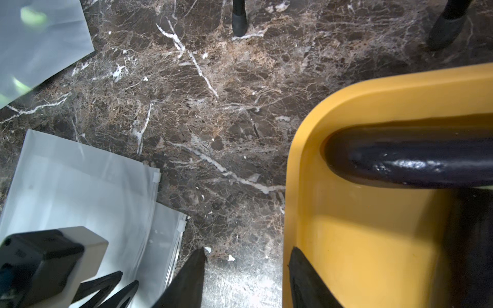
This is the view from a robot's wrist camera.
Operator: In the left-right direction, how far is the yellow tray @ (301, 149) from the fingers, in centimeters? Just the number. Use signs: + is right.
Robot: 3.6
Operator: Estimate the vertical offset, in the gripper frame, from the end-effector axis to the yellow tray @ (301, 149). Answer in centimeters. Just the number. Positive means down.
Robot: -4.4
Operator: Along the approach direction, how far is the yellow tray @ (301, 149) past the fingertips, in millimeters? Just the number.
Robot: 38
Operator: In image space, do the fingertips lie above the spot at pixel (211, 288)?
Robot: yes
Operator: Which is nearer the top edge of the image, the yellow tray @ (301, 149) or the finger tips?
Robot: the yellow tray @ (301, 149)
